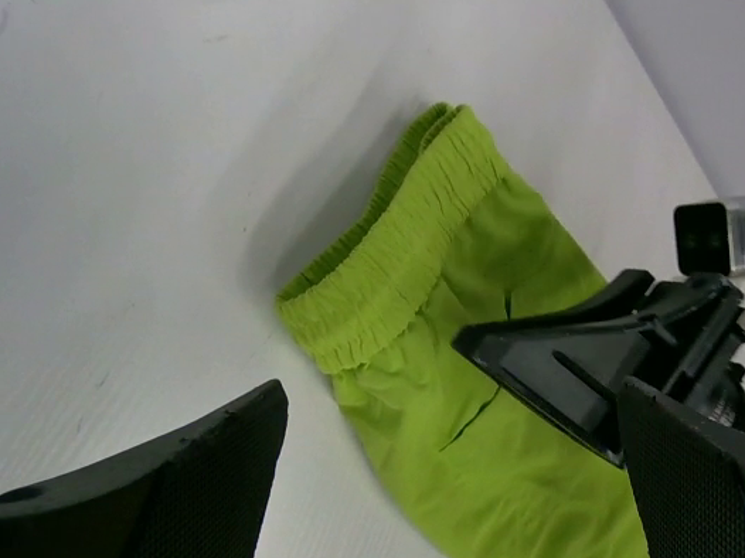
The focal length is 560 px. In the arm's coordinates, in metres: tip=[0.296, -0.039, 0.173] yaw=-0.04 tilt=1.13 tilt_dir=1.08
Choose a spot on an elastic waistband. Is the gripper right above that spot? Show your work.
Elastic waistband: at (361, 292)
Going straight down, the gripper lands at: (231, 380)
Offset right in the picture: about 0.047 m
Offset up in the picture: about 0.042 m
Picture right, in the arm's axes = (cos(yaw), sin(yaw)) = (cos(-0.04), sin(-0.04)) = (0.999, -0.040)
Picture up, in the arm's axes = (-sin(yaw), cos(yaw)) = (0.040, 0.999)
Move = offset right * picture right + offset up * picture up = 0.047 * (0.999, -0.040) + 0.042 * (0.040, 0.999) = (0.049, 0.040) m
New position = tip + move = (0.296, -0.039) + (0.049, 0.040) = (0.345, 0.001) m
Distance to move = sqrt(0.049^2 + 0.040^2) = 0.063 m
Lined up (within 0.02 m)? 0.063 >= 0.02, so no
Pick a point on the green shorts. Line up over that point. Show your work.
Green shorts: at (456, 244)
Going straight down, the gripper lands at: (231, 380)
Offset right in the picture: about 0.133 m
Offset up in the picture: about 0.081 m
Picture right, in the arm's axes = (cos(yaw), sin(yaw)) = (cos(-0.04), sin(-0.04)) = (0.999, -0.040)
Picture up, in the arm's axes = (-sin(yaw), cos(yaw)) = (0.040, 0.999)
Move = offset right * picture right + offset up * picture up = 0.133 * (0.999, -0.040) + 0.081 * (0.040, 0.999) = (0.136, 0.076) m
New position = tip + move = (0.296, -0.039) + (0.136, 0.076) = (0.432, 0.037) m
Distance to move = sqrt(0.136^2 + 0.076^2) = 0.156 m
Lined up before the move (within 0.02 m)? 0.156 >= 0.02, so no
